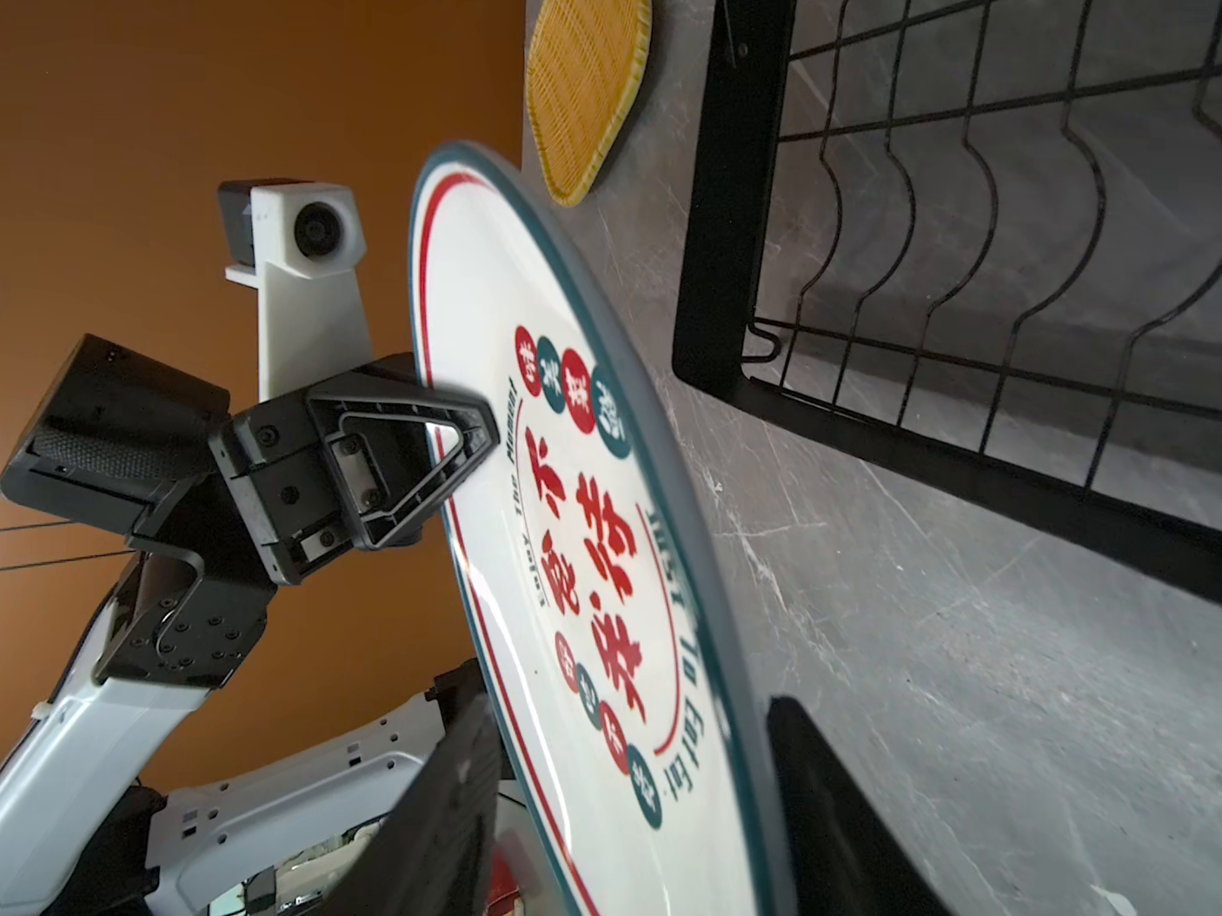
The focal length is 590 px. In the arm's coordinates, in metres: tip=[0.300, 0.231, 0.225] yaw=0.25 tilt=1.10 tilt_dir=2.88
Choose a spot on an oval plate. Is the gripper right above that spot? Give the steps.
Oval plate: at (577, 530)
Going straight down, the gripper lands at: (1147, 542)
Error right in the image: about -0.059 m
Error up in the image: about 0.016 m
Image right, in the arm's axes = (cos(yaw), sin(yaw)) = (cos(0.25), sin(0.25)) = (0.969, 0.247)
Image up, in the arm's axes = (-sin(yaw), cos(yaw)) = (-0.247, 0.969)
Move = error right * image right + error up * image up = -0.059 * (0.969, 0.247) + 0.016 * (-0.247, 0.969) = (-0.061, 0.001) m
Target = tip + move = (0.300, 0.231) + (-0.061, 0.001) = (0.239, 0.232) m
Distance to move = sqrt((-0.061)^2 + 0.001^2) = 0.061 m
Lined up (within 0.02 m)? 0.061 >= 0.02, so no
